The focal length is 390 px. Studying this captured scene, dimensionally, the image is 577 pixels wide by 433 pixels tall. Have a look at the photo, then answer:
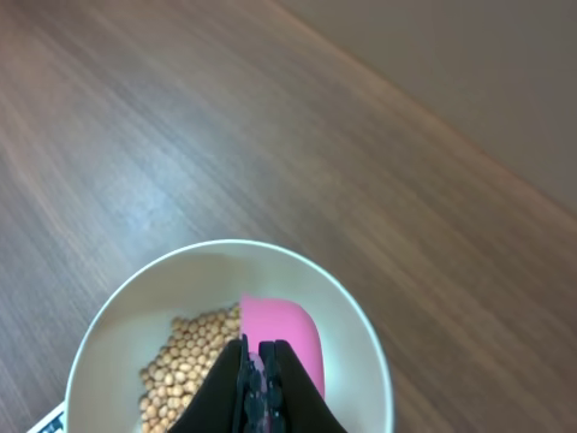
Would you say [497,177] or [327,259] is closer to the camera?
[327,259]

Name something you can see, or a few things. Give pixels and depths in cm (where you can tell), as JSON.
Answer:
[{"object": "pink scoop", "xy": [283, 318]}, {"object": "bowl", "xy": [113, 331], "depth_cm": 22.2}]

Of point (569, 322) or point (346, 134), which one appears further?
point (346, 134)

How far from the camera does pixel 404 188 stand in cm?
38.8

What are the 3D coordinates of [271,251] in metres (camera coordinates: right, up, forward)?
(-0.011, -0.022, 0.238)

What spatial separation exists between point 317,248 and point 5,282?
273 mm

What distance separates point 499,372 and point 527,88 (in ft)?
0.772

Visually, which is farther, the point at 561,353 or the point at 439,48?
the point at 439,48

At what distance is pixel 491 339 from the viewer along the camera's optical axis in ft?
1.068

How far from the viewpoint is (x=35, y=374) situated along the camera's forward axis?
28.5cm

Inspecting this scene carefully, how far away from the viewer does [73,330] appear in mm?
303

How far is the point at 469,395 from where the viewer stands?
30.5 centimetres

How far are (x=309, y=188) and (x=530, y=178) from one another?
0.708 ft

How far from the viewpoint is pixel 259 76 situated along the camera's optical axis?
44.6 centimetres

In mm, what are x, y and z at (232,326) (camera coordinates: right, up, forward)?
(-39, -76, 268)

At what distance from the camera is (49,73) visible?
1.411ft

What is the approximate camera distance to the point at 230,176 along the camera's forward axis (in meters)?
0.382

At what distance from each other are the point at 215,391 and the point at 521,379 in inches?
12.88
